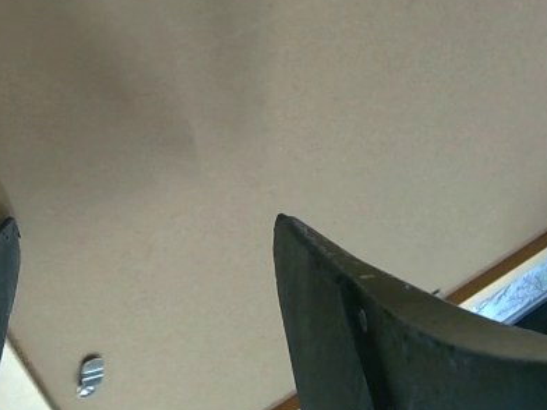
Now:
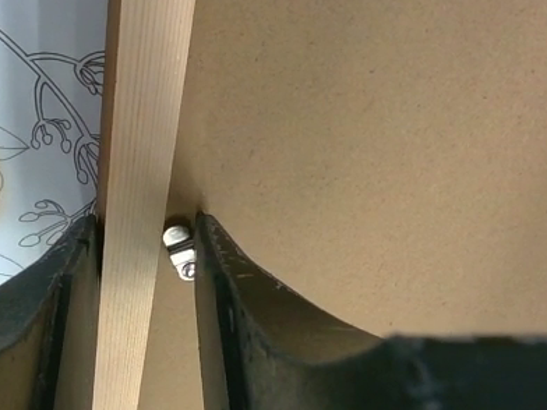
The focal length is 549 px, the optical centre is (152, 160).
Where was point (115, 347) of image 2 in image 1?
out of view
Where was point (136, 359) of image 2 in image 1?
out of view
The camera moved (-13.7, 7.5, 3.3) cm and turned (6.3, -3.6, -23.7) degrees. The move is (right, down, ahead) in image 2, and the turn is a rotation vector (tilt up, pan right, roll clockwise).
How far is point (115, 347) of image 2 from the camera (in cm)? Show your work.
In image 1: out of view, so can't triangulate
Estimated depth ≈ 15.8 cm
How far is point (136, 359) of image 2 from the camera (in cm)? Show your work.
In image 1: out of view, so can't triangulate
Estimated depth ≈ 16.3 cm
